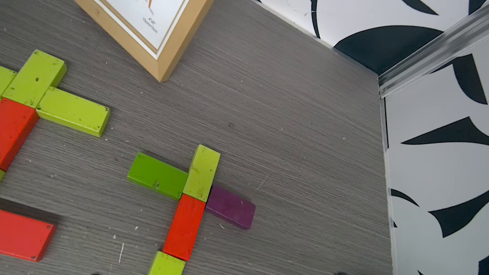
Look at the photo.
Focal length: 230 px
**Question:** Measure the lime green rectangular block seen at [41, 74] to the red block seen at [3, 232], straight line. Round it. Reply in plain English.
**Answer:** The distance from the lime green rectangular block seen at [41, 74] to the red block seen at [3, 232] is 6 in.

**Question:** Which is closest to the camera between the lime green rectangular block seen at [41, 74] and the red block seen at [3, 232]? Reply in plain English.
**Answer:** In this photo, of the lime green rectangular block seen at [41, 74] and the red block seen at [3, 232], the one closer to the camera is the red block.

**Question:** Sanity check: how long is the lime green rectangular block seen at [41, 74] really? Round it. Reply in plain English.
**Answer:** The overall length of the lime green rectangular block seen at [41, 74] works out to 2 in.

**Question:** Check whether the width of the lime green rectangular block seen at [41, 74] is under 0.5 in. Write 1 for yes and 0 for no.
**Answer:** 0

